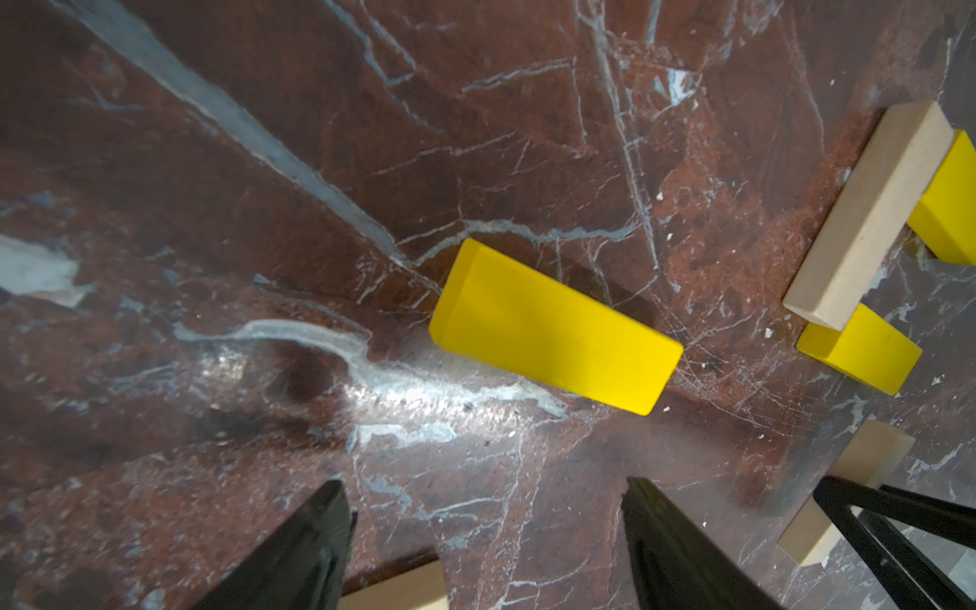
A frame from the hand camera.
gripper axis vs the yellow block near (510, 318): inside 1.9 cm?
Options: Yes | No
Answer:
No
Advance the TCP 1.2 cm along its approach direction: would it remain short of the yellow block near (510, 318)?
Options: No | Yes
Answer:
Yes
